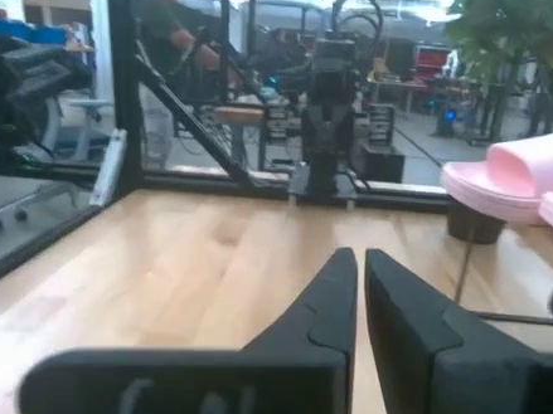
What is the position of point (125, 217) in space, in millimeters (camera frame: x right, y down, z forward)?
(-232, 16, 654)

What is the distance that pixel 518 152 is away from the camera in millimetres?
305

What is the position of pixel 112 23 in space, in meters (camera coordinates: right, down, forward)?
(-0.267, -0.303, 0.693)

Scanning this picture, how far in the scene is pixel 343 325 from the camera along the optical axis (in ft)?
0.216

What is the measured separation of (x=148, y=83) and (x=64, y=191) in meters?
0.236

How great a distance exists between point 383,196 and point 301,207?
0.154m

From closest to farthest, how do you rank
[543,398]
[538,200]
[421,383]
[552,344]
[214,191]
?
[543,398] → [421,383] → [538,200] → [552,344] → [214,191]

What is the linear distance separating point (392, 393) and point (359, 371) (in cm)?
28.7

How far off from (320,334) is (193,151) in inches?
30.68

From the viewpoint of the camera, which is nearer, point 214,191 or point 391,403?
point 391,403

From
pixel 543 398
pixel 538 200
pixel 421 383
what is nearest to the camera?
pixel 543 398

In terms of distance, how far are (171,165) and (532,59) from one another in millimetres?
631

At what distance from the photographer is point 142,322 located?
40.0cm

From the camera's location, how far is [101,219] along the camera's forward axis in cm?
63.9

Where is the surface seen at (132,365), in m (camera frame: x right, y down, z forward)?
(-0.012, 0.014, 0.036)

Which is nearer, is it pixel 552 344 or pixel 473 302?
pixel 552 344

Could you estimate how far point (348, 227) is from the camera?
0.660m

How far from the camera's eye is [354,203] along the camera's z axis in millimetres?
741

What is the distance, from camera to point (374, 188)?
0.786 meters

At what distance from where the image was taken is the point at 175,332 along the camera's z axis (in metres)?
0.386

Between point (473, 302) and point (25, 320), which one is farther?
point (473, 302)

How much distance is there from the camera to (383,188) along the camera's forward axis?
0.790 meters

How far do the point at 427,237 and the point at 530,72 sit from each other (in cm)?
27.8
